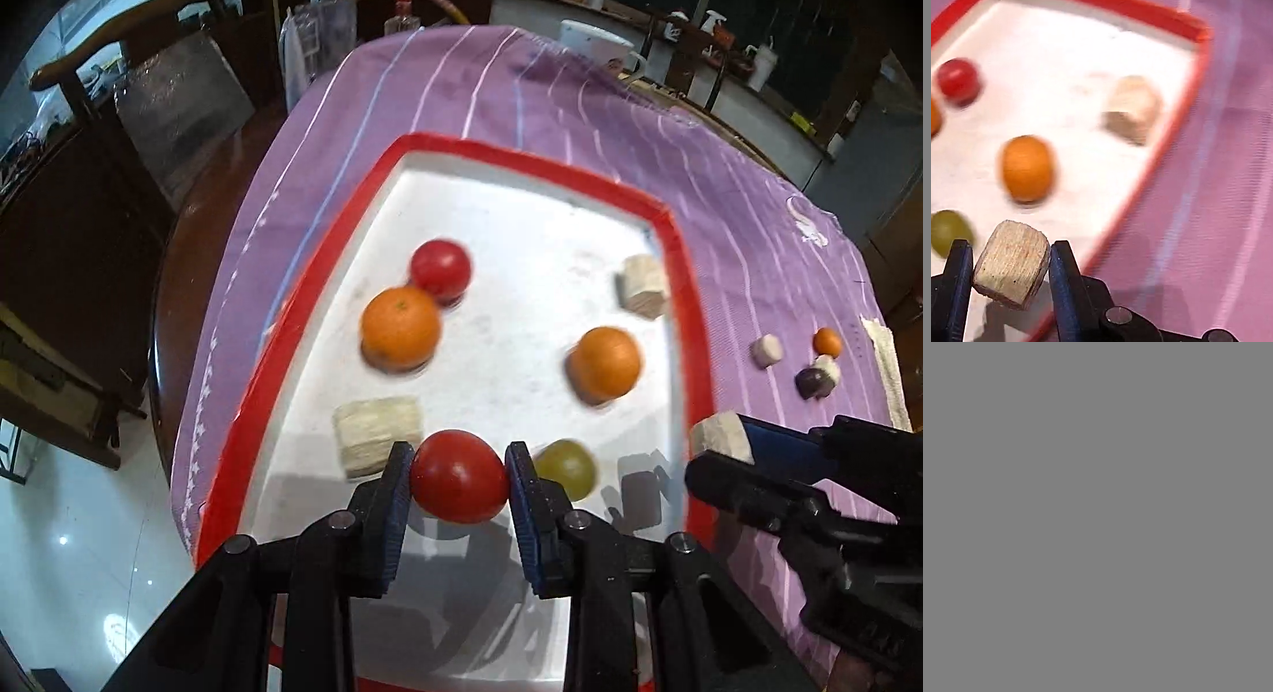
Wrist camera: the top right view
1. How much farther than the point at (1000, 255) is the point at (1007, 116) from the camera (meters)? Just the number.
0.105
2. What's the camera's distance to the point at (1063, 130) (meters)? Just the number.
0.206
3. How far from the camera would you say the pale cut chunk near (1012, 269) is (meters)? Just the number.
0.109
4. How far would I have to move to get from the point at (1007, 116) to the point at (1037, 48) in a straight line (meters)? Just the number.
0.064
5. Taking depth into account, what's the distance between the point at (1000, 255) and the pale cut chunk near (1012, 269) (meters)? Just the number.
0.007
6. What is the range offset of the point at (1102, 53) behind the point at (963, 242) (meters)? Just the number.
0.125
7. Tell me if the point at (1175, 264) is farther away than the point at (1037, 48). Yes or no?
No
